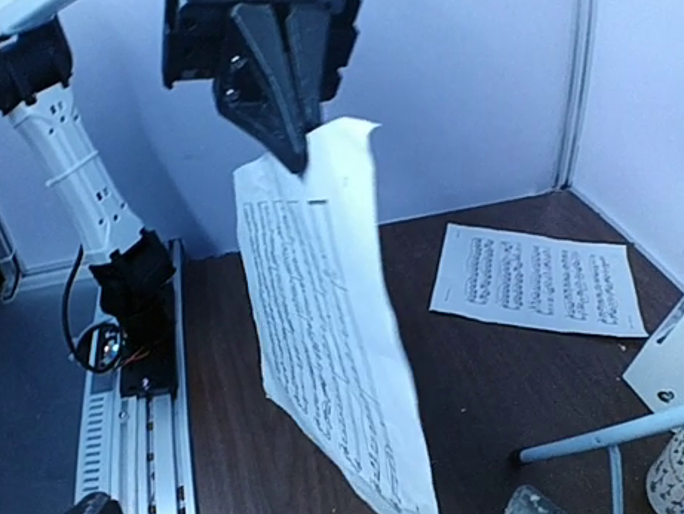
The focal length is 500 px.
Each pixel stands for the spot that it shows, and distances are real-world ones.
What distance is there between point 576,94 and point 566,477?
26.27 inches

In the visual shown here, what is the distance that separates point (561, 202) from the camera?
0.85 meters

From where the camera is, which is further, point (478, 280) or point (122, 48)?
point (478, 280)

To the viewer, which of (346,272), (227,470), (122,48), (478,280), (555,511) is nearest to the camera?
(555,511)

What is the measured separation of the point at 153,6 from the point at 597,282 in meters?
0.72

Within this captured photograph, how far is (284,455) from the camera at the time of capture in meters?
0.48

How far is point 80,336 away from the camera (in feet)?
2.01

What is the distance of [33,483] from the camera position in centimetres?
43.0

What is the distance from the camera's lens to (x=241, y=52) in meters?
0.21

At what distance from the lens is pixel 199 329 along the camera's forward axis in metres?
0.63

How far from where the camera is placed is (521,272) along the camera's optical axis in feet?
2.28

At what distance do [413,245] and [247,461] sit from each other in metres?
0.41

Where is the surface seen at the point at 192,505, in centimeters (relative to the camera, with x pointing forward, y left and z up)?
(43.0, 14.1, -24.1)

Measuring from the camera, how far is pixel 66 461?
18.04 inches

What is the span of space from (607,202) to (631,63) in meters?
0.25

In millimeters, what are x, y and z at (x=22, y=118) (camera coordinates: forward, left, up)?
(411, 311, 137)

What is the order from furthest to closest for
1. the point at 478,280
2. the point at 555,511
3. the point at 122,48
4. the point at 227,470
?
the point at 478,280 → the point at 122,48 → the point at 227,470 → the point at 555,511

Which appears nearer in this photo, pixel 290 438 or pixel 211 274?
pixel 290 438

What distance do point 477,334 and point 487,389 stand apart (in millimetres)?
87

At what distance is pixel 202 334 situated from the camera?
62.1 cm

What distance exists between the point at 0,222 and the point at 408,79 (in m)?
0.68

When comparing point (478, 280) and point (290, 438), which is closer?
point (290, 438)

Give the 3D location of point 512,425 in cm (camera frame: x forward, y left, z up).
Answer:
(49.6, -18.3, -17.8)
